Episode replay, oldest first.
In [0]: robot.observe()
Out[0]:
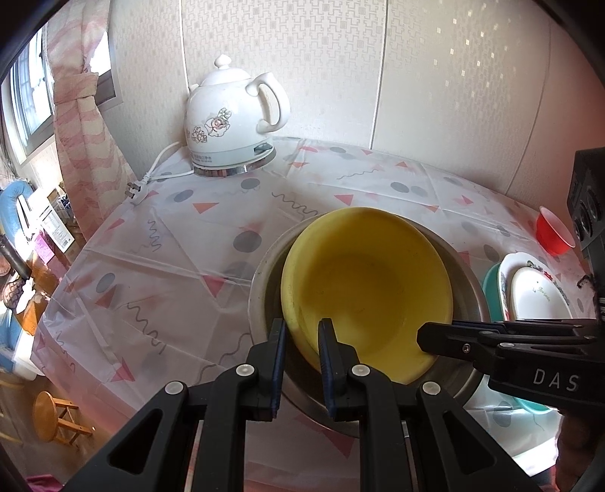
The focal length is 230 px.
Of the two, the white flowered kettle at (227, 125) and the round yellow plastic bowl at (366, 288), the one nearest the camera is the round yellow plastic bowl.
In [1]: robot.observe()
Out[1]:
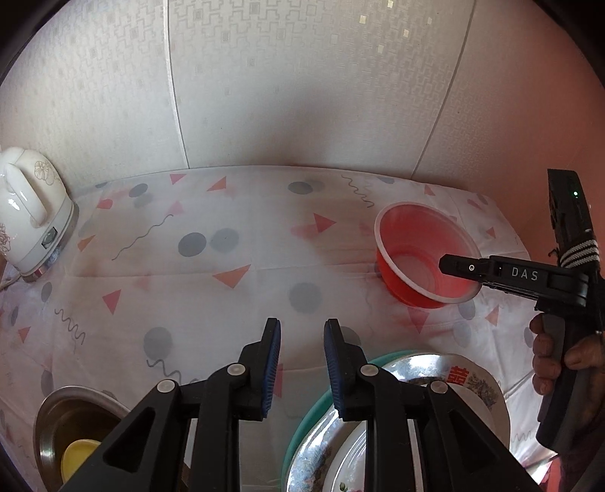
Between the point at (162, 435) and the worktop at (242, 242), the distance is 19.6 centimeters.
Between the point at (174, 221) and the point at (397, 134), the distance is 34.6 centimeters.
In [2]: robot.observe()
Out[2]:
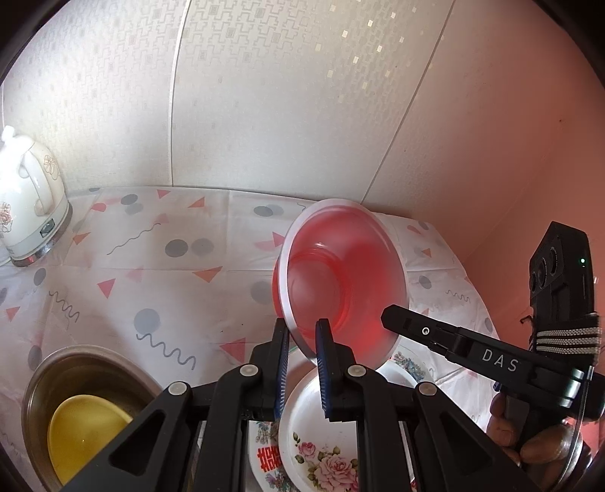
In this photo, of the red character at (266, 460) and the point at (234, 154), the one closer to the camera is the red character at (266, 460).
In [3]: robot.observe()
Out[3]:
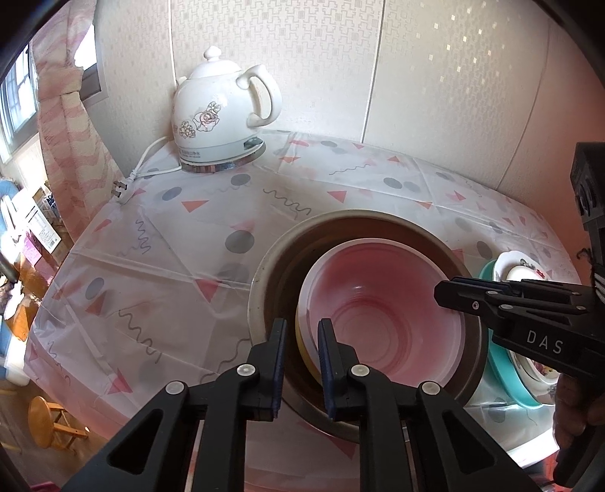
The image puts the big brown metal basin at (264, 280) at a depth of 14.6 centimeters.
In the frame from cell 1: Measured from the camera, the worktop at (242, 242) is 22.6 centimeters away.
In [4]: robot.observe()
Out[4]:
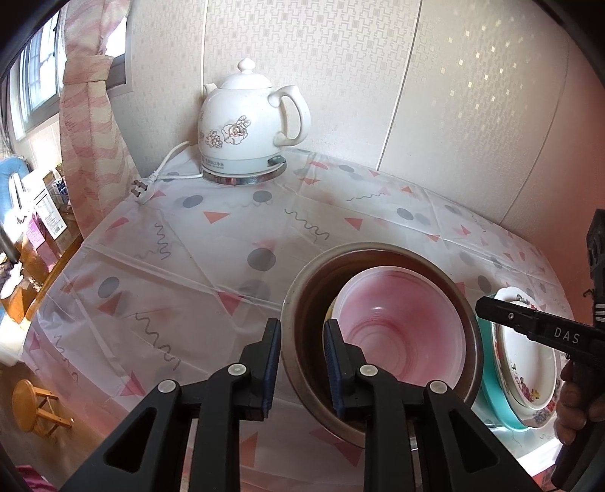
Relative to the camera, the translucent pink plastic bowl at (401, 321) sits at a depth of 17.1 centimeters.
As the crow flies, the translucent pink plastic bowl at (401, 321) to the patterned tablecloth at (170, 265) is 23.4 centimeters.
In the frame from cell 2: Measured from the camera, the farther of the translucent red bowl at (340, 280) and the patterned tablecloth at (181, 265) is the patterned tablecloth.
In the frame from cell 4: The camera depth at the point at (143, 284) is 20.3 centimeters.
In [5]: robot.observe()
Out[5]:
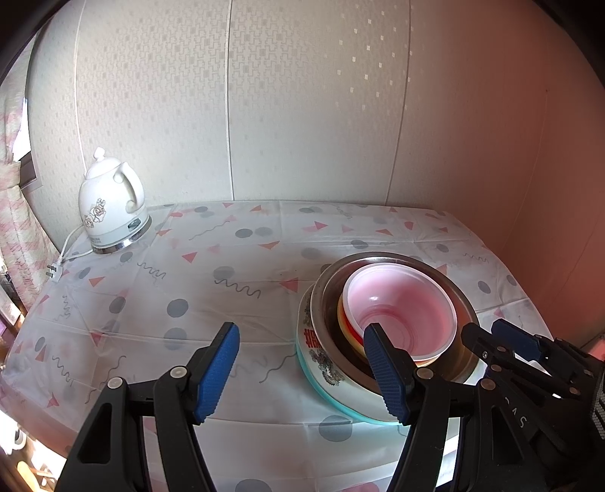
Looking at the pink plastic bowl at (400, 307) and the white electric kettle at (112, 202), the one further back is the white electric kettle.
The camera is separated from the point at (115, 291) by 27.1 centimeters.
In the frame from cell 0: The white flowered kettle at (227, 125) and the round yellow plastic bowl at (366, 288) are 28.5 centimeters apart.
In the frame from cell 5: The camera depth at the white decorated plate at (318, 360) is 19.2 centimeters.
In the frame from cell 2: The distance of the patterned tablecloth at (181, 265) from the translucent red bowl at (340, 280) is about 18.6 centimeters.
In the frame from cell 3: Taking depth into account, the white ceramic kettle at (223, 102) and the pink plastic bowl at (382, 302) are 30.7 centimeters apart.
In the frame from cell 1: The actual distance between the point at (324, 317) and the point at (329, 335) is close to 9.0 centimeters.
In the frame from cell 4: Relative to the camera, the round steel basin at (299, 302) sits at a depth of 15.4 centimeters.
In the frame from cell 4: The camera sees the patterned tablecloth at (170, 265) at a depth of 22.5 centimeters.
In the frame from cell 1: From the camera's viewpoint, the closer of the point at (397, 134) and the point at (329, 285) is the point at (329, 285).
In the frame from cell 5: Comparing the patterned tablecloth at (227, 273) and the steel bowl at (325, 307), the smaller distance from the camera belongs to the steel bowl.
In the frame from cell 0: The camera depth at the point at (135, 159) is 49.5 centimeters.
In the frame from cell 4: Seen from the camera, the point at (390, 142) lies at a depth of 39.7 centimeters.
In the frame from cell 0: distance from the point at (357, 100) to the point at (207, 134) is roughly 28.2 centimeters
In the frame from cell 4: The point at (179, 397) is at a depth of 6.2 centimeters.
